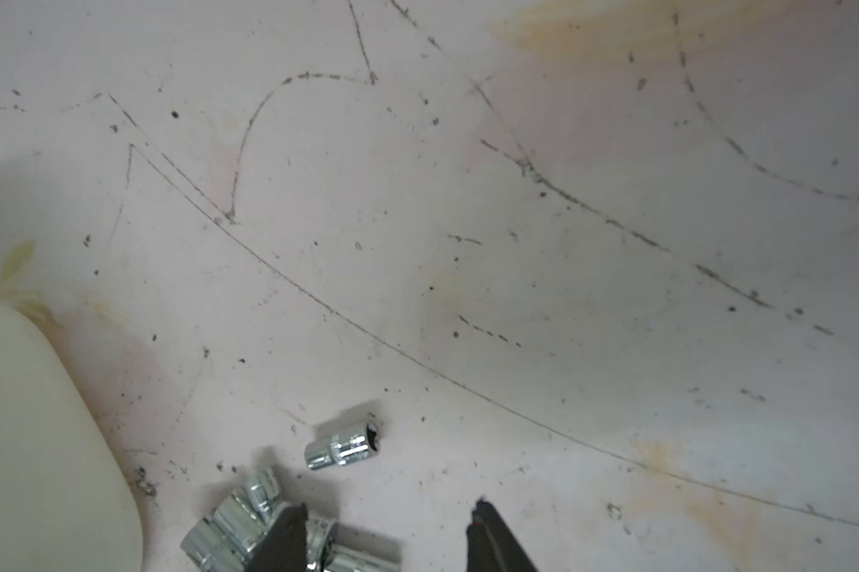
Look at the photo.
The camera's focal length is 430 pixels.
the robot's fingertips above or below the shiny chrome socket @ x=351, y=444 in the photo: below
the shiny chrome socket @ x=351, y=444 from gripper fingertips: 2 inches
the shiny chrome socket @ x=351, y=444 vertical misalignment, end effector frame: down by 1 inch
